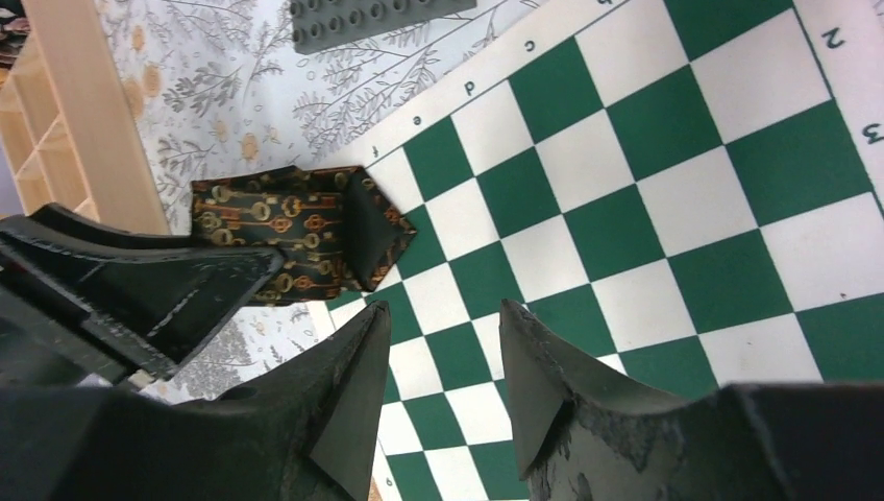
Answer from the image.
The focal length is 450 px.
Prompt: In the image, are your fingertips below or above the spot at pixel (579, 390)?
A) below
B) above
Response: B) above

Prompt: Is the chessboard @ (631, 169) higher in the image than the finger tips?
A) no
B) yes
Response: B) yes

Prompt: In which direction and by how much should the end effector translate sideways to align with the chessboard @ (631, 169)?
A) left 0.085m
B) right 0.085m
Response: B) right 0.085m

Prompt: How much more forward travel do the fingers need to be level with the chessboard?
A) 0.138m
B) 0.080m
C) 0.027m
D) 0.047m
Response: B) 0.080m

